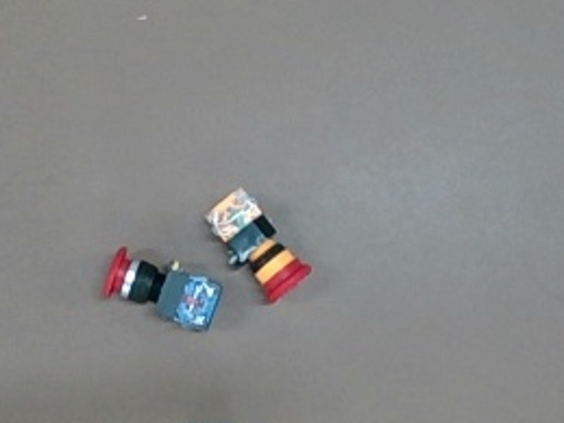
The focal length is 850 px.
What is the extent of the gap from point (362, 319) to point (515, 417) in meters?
0.131

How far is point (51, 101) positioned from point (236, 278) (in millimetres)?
181

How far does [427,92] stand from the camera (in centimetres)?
61.4

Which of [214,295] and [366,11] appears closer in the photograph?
[214,295]

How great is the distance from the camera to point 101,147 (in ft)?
1.979

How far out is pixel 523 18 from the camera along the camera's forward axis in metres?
0.620

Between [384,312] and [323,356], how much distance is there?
0.175 ft

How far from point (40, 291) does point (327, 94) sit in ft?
0.810

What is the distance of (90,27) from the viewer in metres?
0.609

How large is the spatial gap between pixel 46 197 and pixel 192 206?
104mm

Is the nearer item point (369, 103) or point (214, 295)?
point (214, 295)

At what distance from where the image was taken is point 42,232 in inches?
23.51

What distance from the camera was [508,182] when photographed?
0.611m

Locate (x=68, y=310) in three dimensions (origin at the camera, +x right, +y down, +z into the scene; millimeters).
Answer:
(-153, 71, 593)

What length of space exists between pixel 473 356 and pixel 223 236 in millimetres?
199

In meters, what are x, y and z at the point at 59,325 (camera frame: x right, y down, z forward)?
(-0.159, 0.082, 0.592)

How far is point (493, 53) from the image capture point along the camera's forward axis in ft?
2.025

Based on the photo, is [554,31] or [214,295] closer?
[214,295]

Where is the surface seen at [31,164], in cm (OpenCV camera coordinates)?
(-17.8, -3.2, 60.1)

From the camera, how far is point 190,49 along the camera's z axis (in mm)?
611

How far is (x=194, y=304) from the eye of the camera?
570 mm
